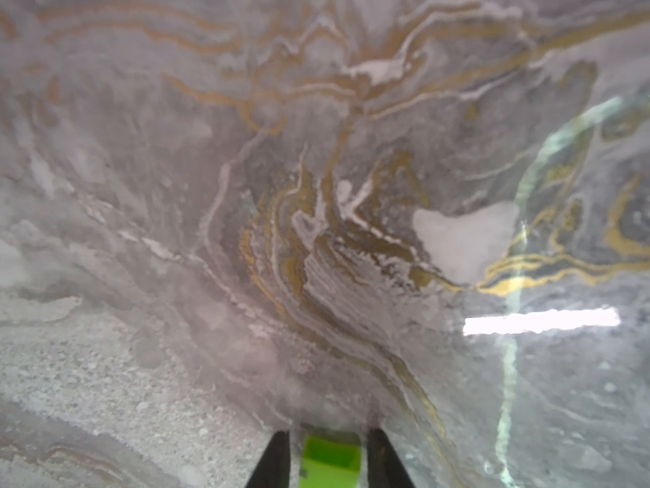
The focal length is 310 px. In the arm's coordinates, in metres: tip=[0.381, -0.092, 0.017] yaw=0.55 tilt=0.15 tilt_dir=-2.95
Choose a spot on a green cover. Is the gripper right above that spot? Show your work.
Green cover: pixel (330, 468)
Where the gripper would land: (329, 444)
Gap right in the image ≈ 0.000 m
Gap up in the image ≈ -0.005 m
Image right, in the arm's axes = (cos(yaw), sin(yaw)) = (cos(0.55), sin(0.55)) = (0.853, 0.523)
Image up, in the arm's axes = (-sin(yaw), cos(yaw)) = (-0.523, 0.853)
Move = gap right · image right + gap up · image up = 0.000 · (0.853, 0.523) + (-0.005) · (-0.523, 0.853) = (0.003, -0.004) m
Goal = tip + move = (0.381, -0.092) + (0.003, -0.004) = (0.384, -0.096) m
Length of the move = √(0.003² + (-0.004)²) = 0.005 m
Lined up (within 0.02 m)? 0.005 < 0.02, so yes
